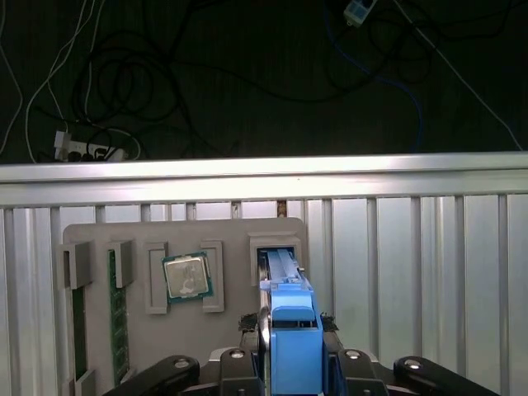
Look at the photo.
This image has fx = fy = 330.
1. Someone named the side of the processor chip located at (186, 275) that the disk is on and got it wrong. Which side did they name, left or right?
Left
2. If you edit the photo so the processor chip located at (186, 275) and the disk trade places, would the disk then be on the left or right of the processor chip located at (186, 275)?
Left
